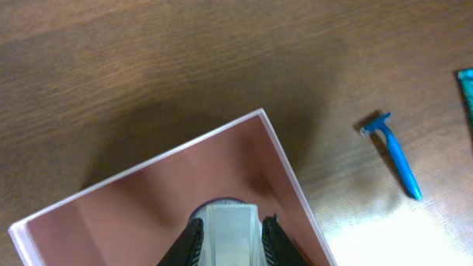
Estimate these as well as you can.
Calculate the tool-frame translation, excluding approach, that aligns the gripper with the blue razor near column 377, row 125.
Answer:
173 mm right; 46 mm down
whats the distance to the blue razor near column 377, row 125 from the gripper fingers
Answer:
~281 mm
